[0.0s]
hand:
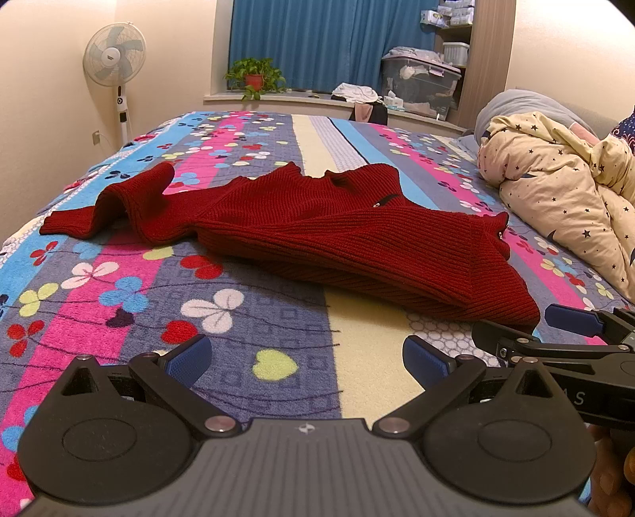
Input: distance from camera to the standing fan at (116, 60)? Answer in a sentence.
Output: The standing fan at (116, 60) sits about 3.8 feet away.
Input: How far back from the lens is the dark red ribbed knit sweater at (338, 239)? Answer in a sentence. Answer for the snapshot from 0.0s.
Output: That's 1.0 feet.
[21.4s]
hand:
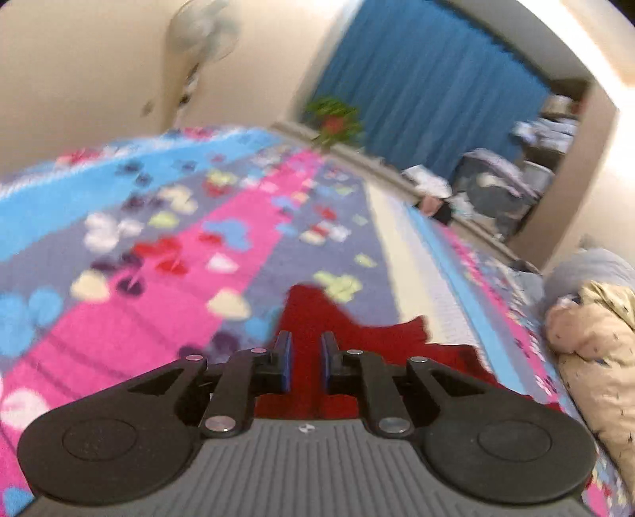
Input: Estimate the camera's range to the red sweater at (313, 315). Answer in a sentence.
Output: The depth is 0.8 feet.
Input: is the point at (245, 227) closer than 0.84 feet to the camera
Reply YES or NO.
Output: NO
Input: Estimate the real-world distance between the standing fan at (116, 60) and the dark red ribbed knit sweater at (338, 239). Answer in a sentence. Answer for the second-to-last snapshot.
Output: My estimate is 6.2 feet.
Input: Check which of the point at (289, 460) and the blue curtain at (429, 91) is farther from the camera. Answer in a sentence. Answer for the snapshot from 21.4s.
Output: It's the blue curtain at (429, 91).
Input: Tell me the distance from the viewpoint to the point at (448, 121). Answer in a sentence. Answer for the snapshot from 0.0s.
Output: Its depth is about 6.5 feet.
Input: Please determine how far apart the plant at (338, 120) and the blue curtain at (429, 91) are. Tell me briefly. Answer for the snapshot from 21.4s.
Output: About 2.9 feet.
